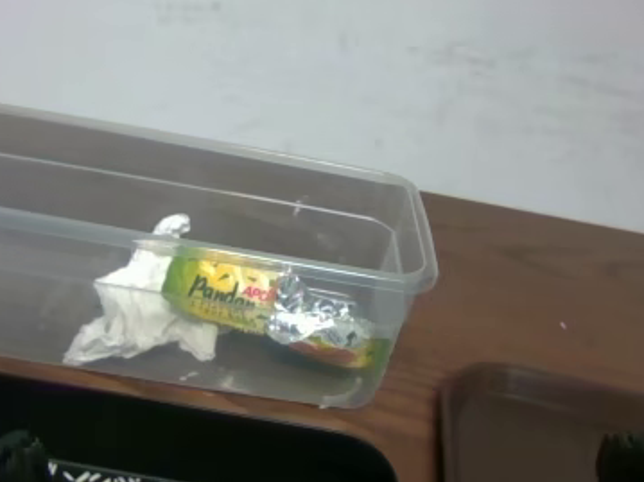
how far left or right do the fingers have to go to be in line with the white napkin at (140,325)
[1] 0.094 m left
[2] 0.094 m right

1

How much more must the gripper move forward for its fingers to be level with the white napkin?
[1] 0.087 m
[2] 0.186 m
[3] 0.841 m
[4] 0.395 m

2

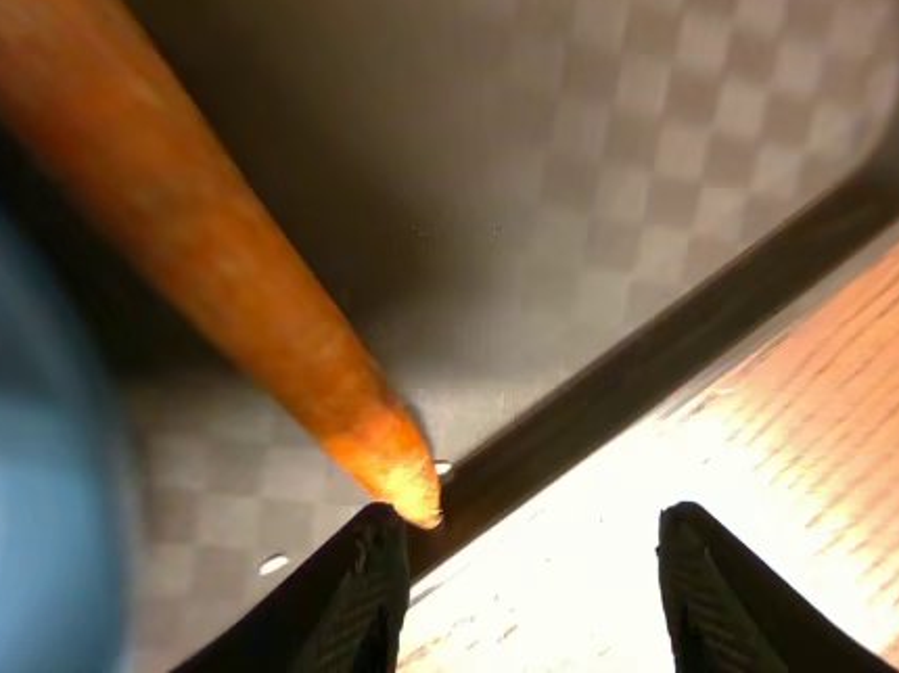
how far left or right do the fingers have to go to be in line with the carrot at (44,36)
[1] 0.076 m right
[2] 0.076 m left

2

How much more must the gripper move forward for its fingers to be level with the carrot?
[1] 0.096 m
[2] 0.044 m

2

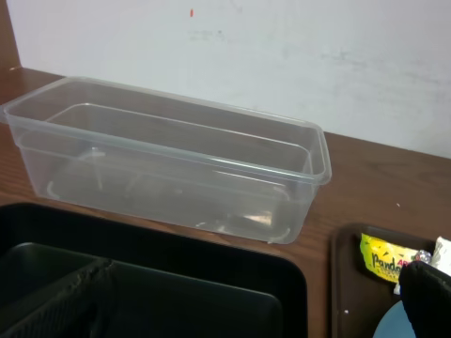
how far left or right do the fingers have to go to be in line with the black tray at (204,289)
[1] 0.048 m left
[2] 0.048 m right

1

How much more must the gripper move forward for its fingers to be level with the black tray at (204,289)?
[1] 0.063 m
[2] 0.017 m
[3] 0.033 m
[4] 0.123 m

4

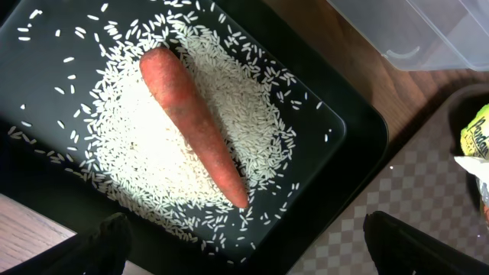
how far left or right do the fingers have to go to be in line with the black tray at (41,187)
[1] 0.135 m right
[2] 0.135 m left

2

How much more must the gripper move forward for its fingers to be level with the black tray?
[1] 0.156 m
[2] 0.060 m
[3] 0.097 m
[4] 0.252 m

2

